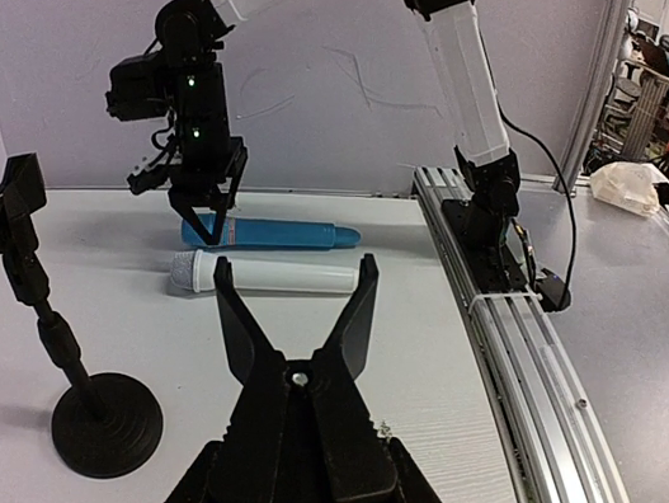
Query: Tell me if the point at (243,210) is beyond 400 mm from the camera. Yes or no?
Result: yes
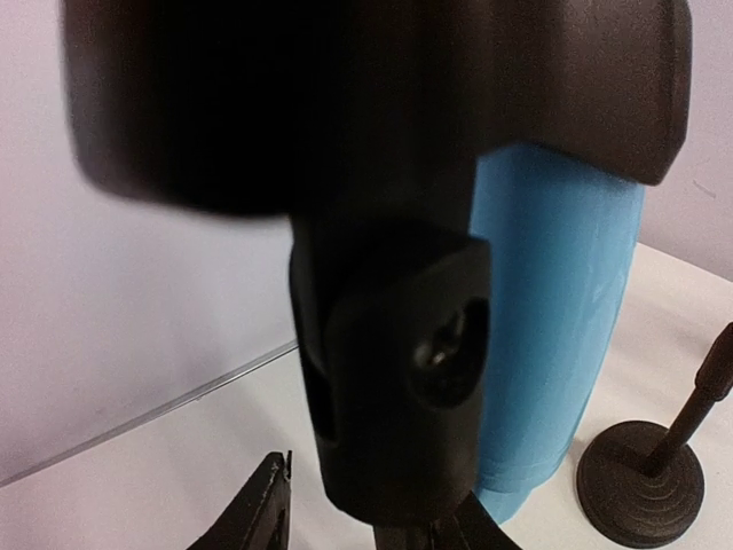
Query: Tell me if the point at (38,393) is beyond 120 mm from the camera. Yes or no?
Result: yes
